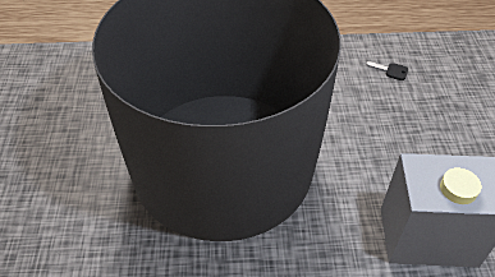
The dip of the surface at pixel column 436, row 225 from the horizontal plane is 90°.
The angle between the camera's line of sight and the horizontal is 50°.
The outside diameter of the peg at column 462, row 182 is 2.5 centimetres.
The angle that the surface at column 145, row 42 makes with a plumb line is 1°.
